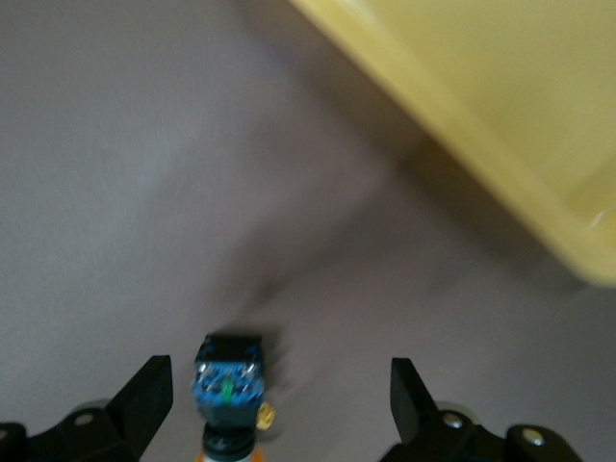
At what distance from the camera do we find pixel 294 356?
0.721 ft

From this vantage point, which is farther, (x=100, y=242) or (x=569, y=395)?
(x=569, y=395)

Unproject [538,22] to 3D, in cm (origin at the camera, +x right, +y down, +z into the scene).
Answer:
(11.3, -10.4, 18.2)

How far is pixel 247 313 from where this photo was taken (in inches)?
8.32

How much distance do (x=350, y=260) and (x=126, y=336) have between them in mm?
134

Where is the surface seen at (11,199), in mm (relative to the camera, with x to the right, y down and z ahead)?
(-154, -17, 189)

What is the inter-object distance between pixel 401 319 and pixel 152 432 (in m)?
0.140

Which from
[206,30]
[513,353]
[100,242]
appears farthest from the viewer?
[513,353]

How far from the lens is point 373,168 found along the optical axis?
0.195 m

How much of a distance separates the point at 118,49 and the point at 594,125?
245 mm

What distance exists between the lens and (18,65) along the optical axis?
176 mm

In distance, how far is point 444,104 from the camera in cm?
18.8

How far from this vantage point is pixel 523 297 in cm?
21.7

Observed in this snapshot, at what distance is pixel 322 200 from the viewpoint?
0.198m

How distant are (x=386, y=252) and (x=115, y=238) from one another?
0.479 feet

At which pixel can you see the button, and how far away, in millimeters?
[228, 384], 195 millimeters

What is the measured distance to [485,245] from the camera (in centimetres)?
20.8

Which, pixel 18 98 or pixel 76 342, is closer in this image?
pixel 18 98
